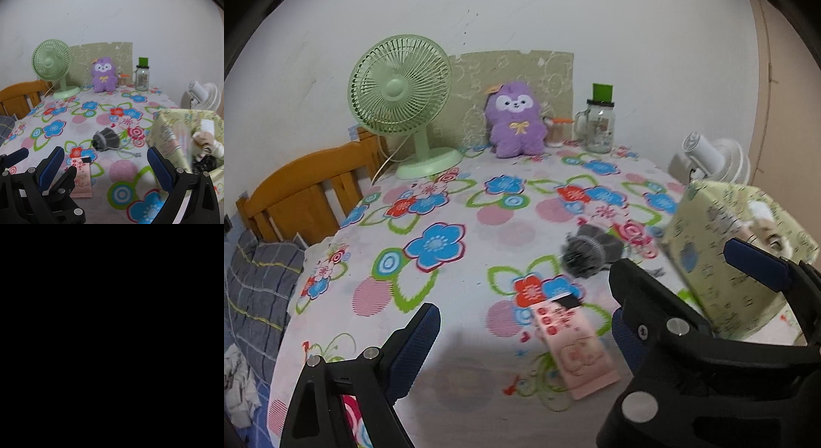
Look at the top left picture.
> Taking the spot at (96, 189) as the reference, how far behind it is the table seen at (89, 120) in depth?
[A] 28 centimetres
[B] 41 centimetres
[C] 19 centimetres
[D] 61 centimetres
C
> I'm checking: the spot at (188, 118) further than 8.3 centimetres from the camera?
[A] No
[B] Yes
B
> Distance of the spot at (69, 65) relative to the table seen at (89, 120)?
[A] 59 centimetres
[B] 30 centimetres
B
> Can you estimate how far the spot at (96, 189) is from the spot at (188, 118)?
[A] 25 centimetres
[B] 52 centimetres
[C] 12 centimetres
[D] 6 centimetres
A
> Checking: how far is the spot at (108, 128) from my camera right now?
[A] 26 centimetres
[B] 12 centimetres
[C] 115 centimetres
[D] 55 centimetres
A
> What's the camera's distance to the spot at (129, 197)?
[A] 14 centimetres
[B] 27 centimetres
A
